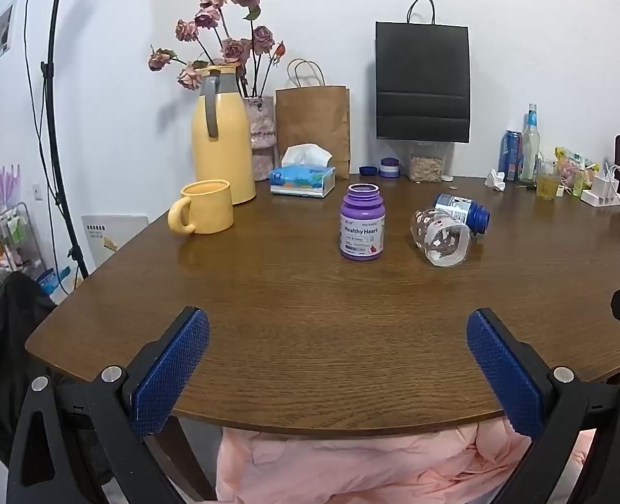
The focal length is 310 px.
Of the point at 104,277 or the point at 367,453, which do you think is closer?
the point at 367,453

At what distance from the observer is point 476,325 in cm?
9.5

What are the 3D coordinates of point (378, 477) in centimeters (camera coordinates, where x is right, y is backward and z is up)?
(4.9, -18.8, -18.0)

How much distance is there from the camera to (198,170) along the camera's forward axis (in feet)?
2.037

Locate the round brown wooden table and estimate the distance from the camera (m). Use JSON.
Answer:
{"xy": [319, 342], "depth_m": 0.291}

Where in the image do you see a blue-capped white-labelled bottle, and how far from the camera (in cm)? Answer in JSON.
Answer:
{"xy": [463, 210], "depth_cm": 44.6}

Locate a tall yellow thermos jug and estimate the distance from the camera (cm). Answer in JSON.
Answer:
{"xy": [220, 139], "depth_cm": 57.7}

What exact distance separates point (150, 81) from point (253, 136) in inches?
18.63

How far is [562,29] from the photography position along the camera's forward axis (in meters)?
0.542

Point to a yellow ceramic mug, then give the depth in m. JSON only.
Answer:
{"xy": [203, 208], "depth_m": 0.501}

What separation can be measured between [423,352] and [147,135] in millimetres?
1048

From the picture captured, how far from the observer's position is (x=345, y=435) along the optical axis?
8.05 inches

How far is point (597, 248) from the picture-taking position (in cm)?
39.4

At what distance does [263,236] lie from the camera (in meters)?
0.509

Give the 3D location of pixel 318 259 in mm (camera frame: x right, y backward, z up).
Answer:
(12, -436, -11)

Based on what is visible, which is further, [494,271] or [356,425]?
[494,271]

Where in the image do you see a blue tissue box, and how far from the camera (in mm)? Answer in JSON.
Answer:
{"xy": [303, 179], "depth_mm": 666}

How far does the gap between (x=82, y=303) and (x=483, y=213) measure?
625 mm

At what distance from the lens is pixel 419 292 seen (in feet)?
1.150

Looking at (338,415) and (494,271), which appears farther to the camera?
(494,271)

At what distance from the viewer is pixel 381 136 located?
0.727 meters

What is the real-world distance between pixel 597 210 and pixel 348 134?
30.46 inches
